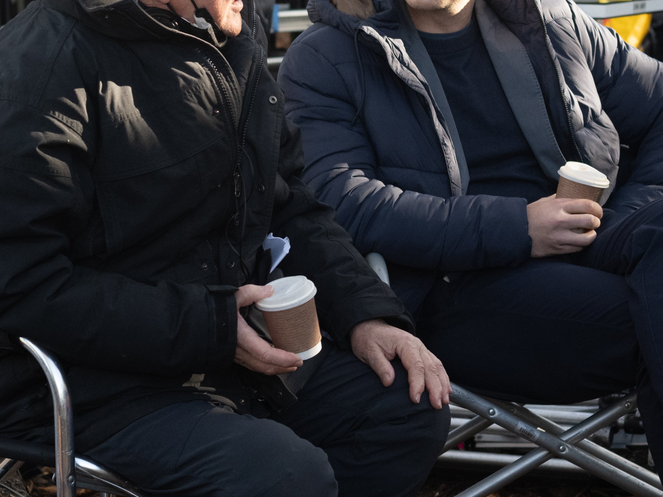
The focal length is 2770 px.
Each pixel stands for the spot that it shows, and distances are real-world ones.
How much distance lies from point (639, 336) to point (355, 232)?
2.34 ft

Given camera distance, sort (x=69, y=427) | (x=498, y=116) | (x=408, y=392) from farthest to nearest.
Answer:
(x=498, y=116) → (x=408, y=392) → (x=69, y=427)

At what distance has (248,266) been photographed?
5.20m

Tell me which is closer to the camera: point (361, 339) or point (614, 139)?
point (361, 339)

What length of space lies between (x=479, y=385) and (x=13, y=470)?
1058mm

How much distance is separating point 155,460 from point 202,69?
2.57ft

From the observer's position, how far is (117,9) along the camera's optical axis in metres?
4.73

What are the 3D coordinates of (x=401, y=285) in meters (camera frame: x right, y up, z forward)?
(0.15, -0.08, 6.06)

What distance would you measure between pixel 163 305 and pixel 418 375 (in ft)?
2.54

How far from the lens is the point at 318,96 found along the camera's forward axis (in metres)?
6.27

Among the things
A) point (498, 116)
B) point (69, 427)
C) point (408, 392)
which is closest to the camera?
point (69, 427)

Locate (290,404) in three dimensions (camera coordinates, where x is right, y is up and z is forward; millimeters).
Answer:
(-76, -293, 5211)

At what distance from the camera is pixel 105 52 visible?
15.8 ft

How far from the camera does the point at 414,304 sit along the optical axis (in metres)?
6.02

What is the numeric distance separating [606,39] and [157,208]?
2.33 metres

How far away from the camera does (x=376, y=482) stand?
16.8ft

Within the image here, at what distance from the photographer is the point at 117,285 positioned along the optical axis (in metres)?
4.65

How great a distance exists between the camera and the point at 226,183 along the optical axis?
5032 millimetres

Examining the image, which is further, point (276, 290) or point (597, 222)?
point (597, 222)

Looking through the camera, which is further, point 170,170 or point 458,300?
point 458,300

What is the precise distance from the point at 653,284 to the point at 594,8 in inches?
156

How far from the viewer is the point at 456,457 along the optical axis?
760cm

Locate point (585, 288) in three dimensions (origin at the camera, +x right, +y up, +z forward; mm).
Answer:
(541, -85, 5895)
